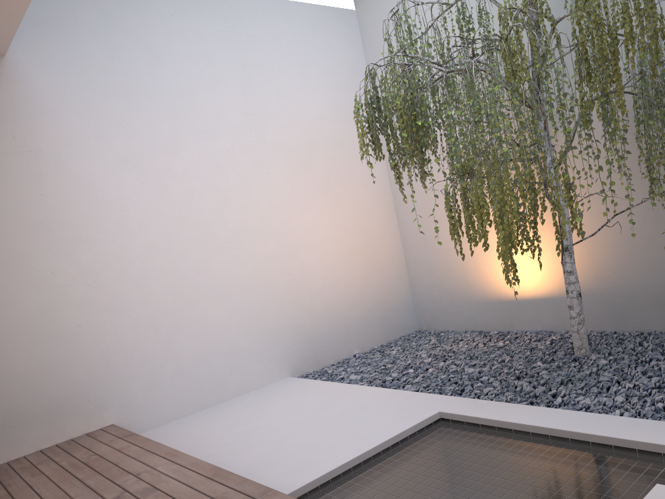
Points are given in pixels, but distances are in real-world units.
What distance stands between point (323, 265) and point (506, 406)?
8.87 ft

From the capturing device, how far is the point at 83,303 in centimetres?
435

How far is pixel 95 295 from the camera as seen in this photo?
4.39 metres

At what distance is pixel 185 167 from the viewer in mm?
4792

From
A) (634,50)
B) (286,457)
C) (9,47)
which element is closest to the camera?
(634,50)

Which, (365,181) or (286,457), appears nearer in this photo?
(286,457)

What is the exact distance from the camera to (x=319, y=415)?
3709 millimetres

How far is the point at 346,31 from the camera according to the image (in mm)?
5711

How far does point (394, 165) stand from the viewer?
349 cm

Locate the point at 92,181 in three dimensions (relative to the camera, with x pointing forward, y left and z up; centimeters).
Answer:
(446, 158, 44)

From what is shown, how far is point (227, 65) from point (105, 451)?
3.01m

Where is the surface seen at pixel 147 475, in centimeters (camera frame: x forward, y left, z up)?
(303, 86, -111)

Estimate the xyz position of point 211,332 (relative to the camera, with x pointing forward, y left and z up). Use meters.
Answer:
(4.76, 0.89, -0.65)

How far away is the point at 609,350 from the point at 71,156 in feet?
12.7

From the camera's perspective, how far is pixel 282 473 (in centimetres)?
292

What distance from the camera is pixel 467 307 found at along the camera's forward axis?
5.19 metres

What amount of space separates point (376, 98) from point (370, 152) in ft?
8.03

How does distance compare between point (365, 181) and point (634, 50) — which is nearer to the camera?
point (634, 50)

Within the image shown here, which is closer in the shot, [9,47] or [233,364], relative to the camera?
[9,47]

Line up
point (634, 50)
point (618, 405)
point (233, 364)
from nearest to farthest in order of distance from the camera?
point (634, 50)
point (618, 405)
point (233, 364)

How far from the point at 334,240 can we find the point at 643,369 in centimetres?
313

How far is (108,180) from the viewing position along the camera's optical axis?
178 inches

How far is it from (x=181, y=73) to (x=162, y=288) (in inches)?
64.6
